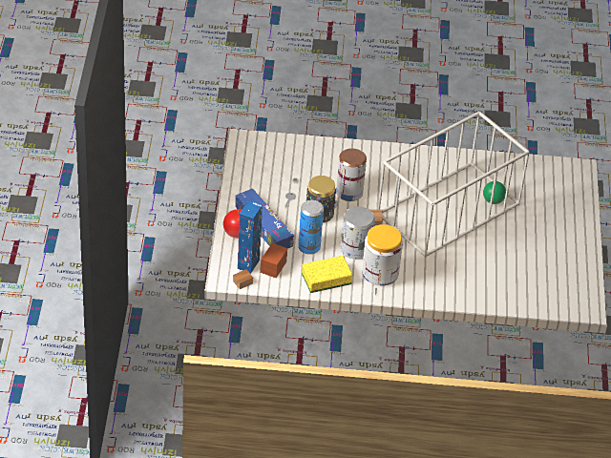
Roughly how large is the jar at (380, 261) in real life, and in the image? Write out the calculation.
Physical span ~ 13.9 cm
Opposite edges: (378, 284), (386, 225)
Span in the image = sqrt((386 - 378)**2 + (284 - 225)**2) = 60 px
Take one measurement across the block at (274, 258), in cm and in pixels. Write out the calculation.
Physical span ~ 7.1 cm
Opposite edges: (267, 274), (280, 247)
Span in the image = sqrt((280 - 267)**2 + (274 - 247)**2) = 30 px
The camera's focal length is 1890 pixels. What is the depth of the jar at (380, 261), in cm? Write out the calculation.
Depth = focal length * physical span / span in the image = 1890 * 13.9 / 60 = 437.9 cm
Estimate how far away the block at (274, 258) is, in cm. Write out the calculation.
Depth = focal length * physical span / span in the image = 1890 * 7.1 / 30 = 447.3 cm
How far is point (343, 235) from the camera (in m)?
4.399
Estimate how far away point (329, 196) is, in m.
4.453
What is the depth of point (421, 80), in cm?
595.4
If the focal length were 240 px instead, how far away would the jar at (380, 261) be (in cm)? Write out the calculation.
Depth = focal length * physical span / span in the image = 240 * 13.9 / 60 = 55.6 cm
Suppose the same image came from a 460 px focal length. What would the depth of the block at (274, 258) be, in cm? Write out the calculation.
Depth = focal length * physical span / span in the image = 460 * 7.1 / 30 = 108.9 cm
